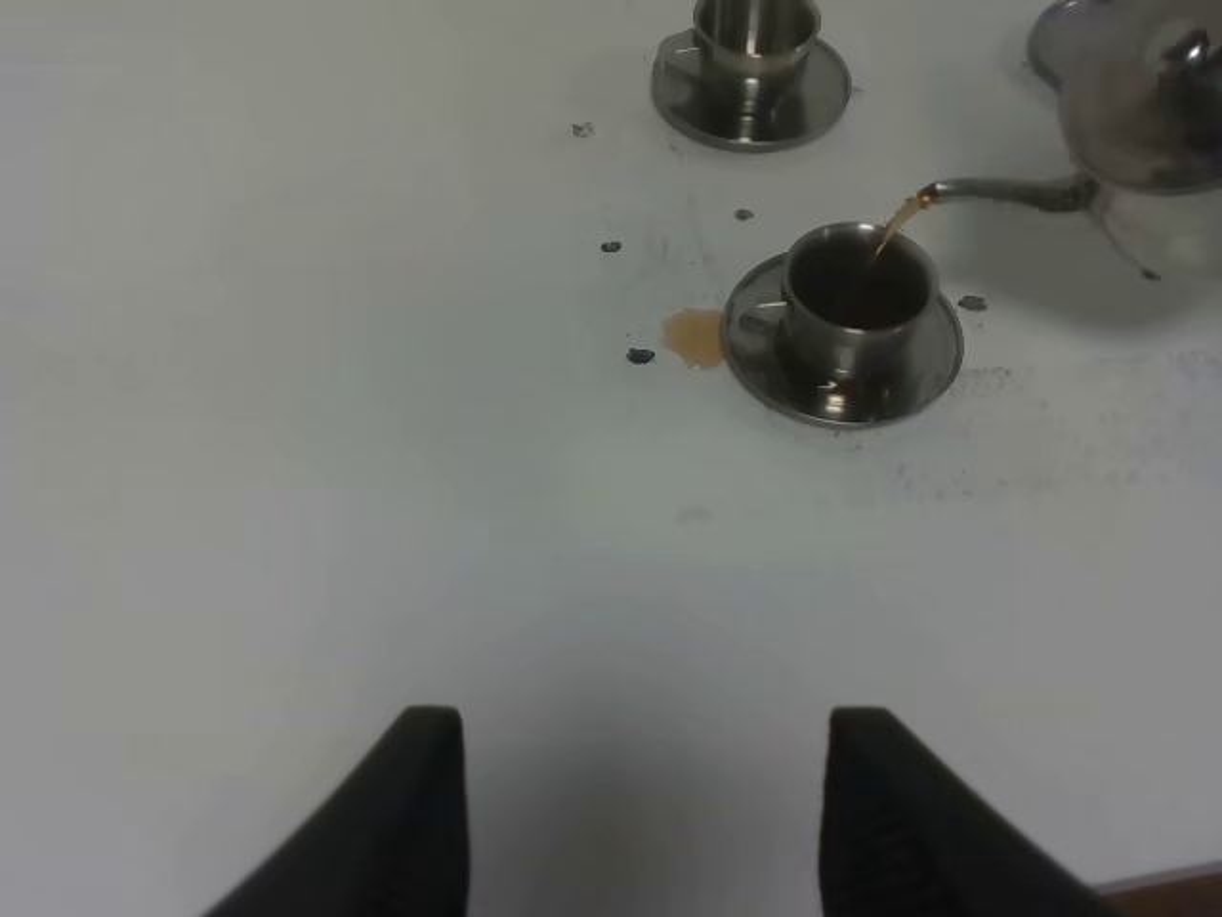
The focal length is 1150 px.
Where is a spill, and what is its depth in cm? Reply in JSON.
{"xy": [692, 339], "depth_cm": 46.1}
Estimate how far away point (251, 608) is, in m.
0.385
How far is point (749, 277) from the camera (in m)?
0.463
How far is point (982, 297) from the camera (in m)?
0.479
